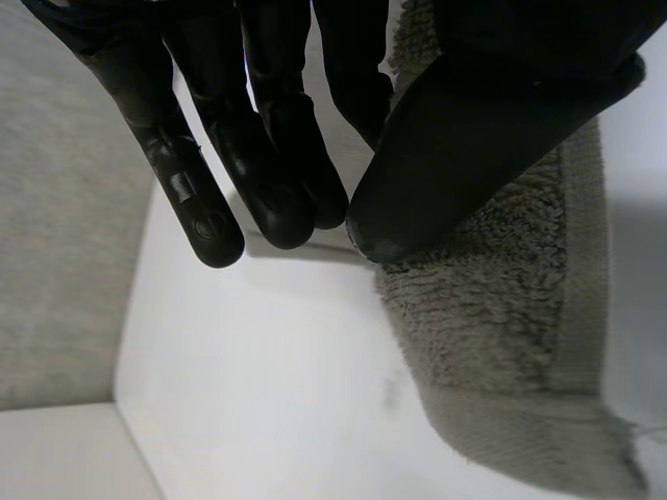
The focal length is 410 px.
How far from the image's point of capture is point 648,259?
0.471 ft

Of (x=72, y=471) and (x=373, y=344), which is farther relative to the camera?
(x=72, y=471)

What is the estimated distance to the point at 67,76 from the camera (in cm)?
58.1

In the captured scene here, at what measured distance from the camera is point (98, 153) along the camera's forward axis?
0.623m

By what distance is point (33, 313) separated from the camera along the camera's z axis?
0.605m

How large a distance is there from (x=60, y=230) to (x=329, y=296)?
1.678ft

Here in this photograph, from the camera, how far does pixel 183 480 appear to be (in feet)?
1.497

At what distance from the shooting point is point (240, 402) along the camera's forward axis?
0.386 m

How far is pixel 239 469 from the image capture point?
1.217ft

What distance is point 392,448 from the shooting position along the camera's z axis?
242 mm

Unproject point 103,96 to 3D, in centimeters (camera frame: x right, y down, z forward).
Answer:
(-34.9, -23.8, 61.4)

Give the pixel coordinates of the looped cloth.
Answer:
(490,313)

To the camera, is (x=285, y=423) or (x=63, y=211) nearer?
(x=285, y=423)

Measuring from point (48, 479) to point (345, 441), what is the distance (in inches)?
16.89

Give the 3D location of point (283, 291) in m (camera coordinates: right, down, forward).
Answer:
(-0.044, 0.033, 0.357)

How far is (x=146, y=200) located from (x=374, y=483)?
592 millimetres

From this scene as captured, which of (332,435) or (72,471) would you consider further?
(72,471)

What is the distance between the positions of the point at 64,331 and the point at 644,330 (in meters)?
0.732
